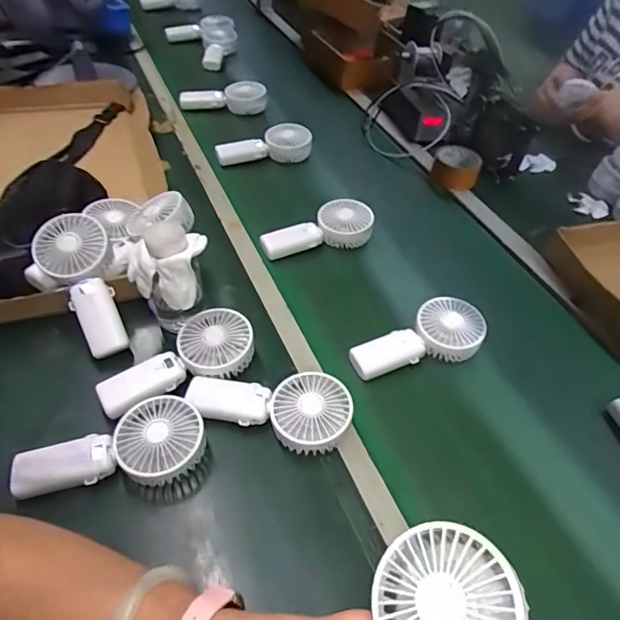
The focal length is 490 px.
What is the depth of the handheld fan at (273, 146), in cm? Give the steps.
Opposite edges: (214, 147), (312, 142)
Physical size ≈ 19.4 cm
Size in the image = √((312 − 214)² + (147 − 142)²) = 98 px
Depth = focal length × physical size / size in the image = 490 × 19.4 / 98 = 97.0 cm
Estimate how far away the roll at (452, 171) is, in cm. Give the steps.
Opposite edges: (430, 170), (480, 170)
Physical size ≈ 10.0 cm
Size in the image = 480 − 430 = 50 px
Depth = focal length × physical size / size in the image = 490 × 10.0 / 50 = 98.0 cm
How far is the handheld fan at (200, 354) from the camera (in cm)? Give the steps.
Opposite edges: (95, 388), (253, 330)
Physical size ≈ 19.7 cm
Size in the image = √((253 − 95)² + (388 − 330)²) = 168 px
Depth = focal length × physical size / size in the image = 490 × 19.7 / 168 = 57.5 cm
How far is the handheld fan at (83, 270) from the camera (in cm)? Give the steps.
Opposite edges: (73, 212), (97, 359)
Physical size ≈ 18.7 cm
Size in the image = √((97 − 73)² + (359 − 212)²) = 149 px
Depth = focal length × physical size / size in the image = 490 × 18.7 / 149 = 61.5 cm
